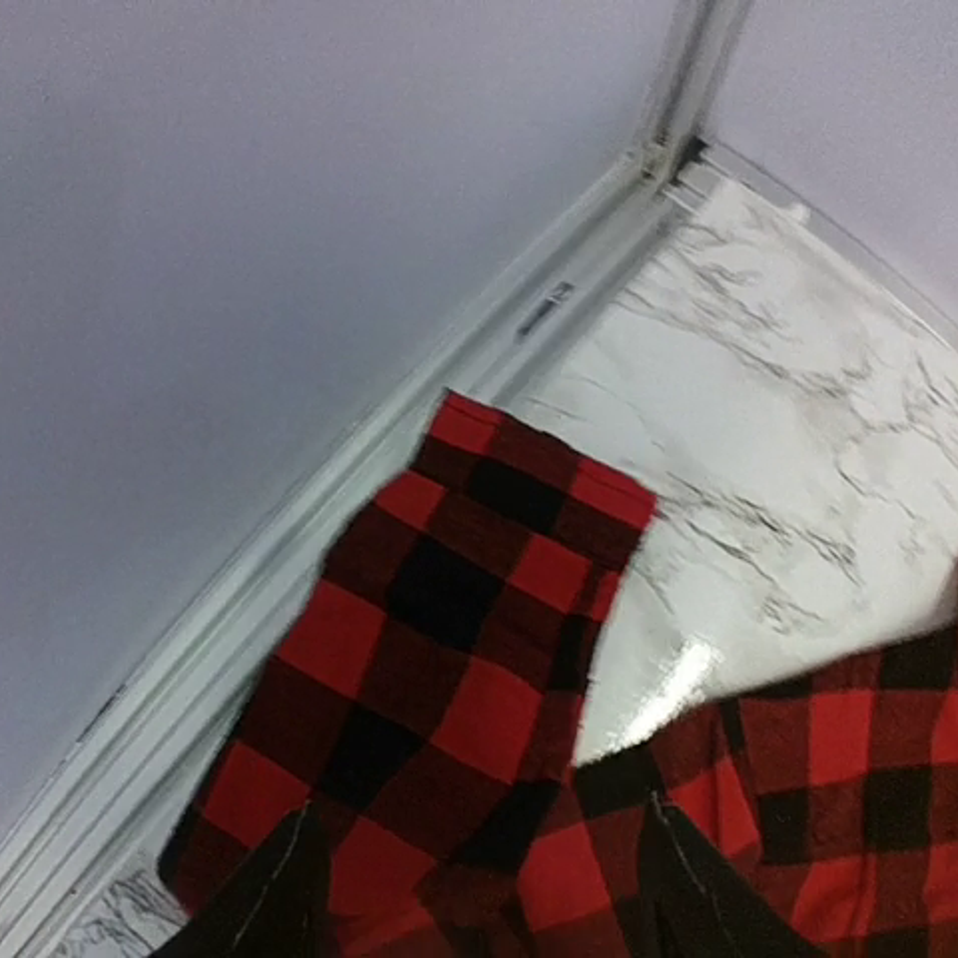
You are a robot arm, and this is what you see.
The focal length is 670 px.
To help someone find the corner post at (695,80), should I tell them to look right of the sleeve at (446,639) in the image?
Answer:
Yes.
Quick one: tapping the corner post at (695,80) to move it nearer the sleeve at (446,639). right or left side, as seen in the image?
Answer:
Right.
